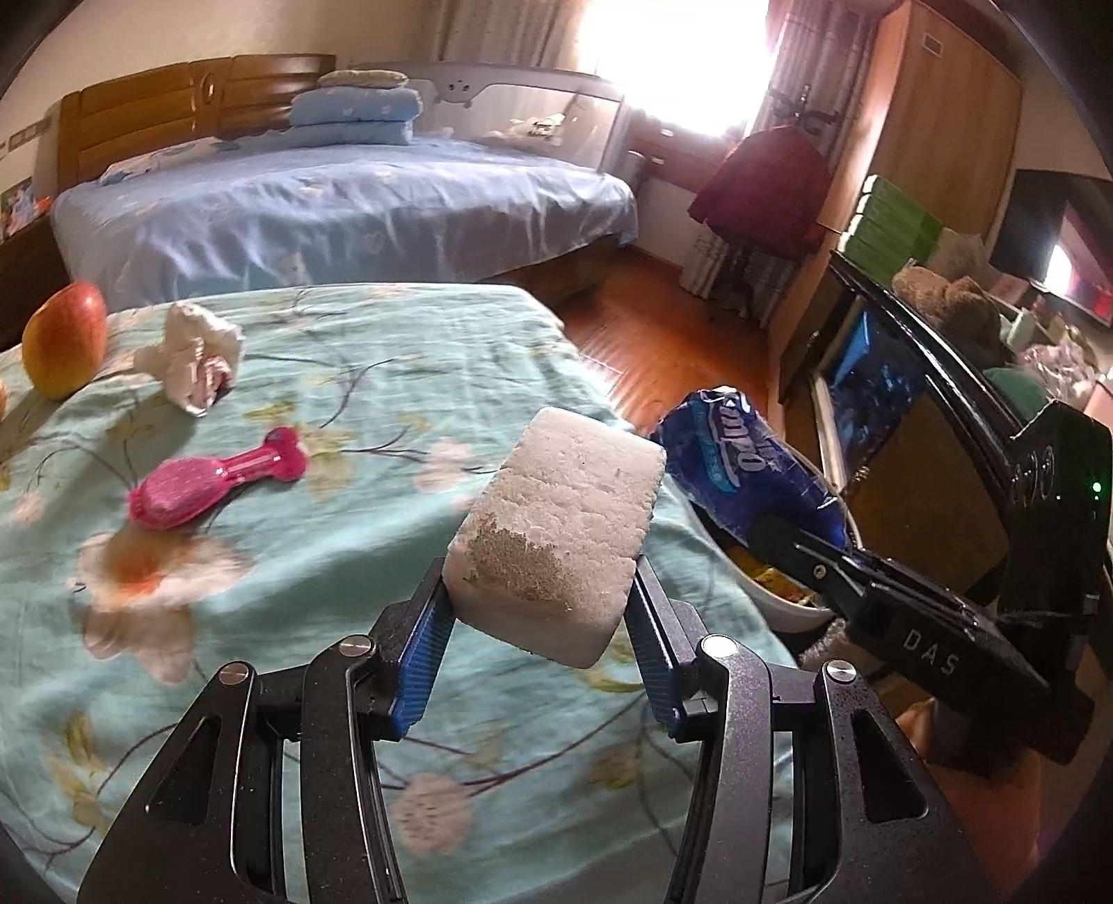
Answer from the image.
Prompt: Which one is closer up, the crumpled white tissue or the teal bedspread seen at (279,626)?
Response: teal bedspread

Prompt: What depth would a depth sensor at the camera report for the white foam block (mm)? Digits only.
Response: 109

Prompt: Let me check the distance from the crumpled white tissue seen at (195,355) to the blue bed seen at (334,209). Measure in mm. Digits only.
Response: 409

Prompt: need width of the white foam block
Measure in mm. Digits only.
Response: 45

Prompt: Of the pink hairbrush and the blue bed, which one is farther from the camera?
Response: blue bed

